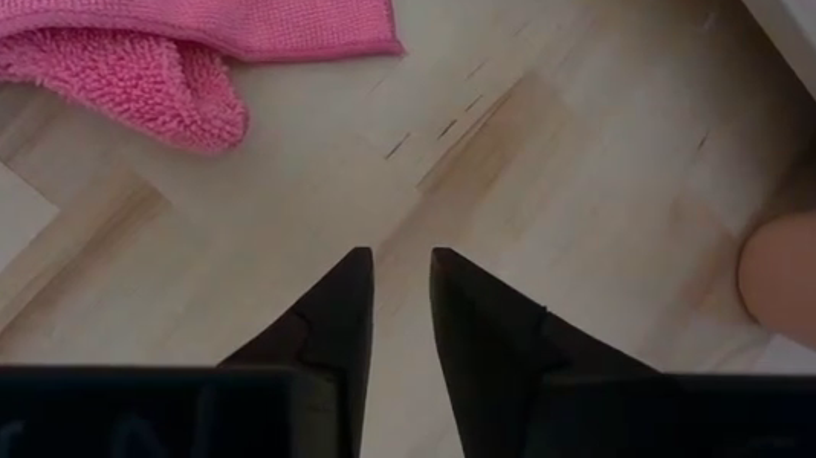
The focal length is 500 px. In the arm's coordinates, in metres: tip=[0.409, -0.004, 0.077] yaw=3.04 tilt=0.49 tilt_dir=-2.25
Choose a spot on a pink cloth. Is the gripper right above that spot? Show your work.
Pink cloth: pixel (87, 2)
Going straight down, the gripper lands at: (328, 251)
Offset right in the image ≈ -0.074 m
Offset up in the image ≈ 0.071 m
Image right, in the arm's axes = (cos(yaw), sin(yaw)) = (cos(3.04), sin(3.04)) = (-0.995, 0.101)
Image up, in the arm's axes = (-sin(yaw), cos(yaw)) = (-0.101, -0.995)
Move = offset right × image right + offset up × image up = -0.074 × (-0.995, 0.101) + 0.071 × (-0.101, -0.995) = (0.066, -0.078) m
Target = tip + move = (0.409, -0.004) + (0.066, -0.078) = (0.475, -0.082) m
Distance to move = √(0.066² + (-0.078)²) = 0.102 m
Lined up (within 0.02 m)? 0.102 ≥ 0.02, so no
